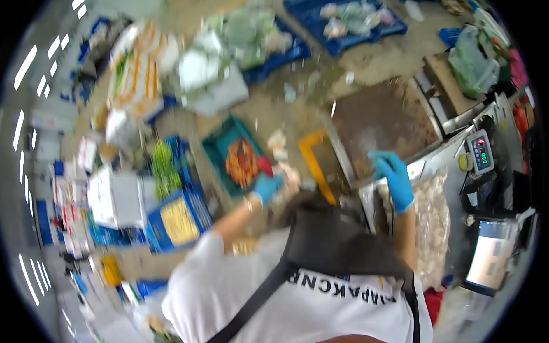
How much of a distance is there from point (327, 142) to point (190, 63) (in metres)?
1.324

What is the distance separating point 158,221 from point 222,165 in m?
0.863

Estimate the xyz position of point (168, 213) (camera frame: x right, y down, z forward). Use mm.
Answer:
(-1036, 413, 1506)

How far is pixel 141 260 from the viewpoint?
77.66 inches

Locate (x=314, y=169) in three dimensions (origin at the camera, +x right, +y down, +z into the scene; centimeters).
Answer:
(32.7, -1.4, 144.2)

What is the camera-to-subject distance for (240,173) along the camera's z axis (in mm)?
1556

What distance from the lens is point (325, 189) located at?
1398 mm

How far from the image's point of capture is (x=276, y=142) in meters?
1.538

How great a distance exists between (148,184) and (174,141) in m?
0.517

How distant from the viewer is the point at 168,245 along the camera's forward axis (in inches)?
55.73

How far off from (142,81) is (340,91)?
2.155 meters

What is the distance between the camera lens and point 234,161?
5.204 ft

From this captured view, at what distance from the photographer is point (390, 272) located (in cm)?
21.7

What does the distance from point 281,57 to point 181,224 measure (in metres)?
1.897

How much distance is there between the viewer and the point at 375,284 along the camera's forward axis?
192 mm

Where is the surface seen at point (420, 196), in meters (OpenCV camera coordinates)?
(0.504, 0.089, 0.463)

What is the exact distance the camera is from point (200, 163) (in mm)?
1770

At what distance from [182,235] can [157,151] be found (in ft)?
2.962
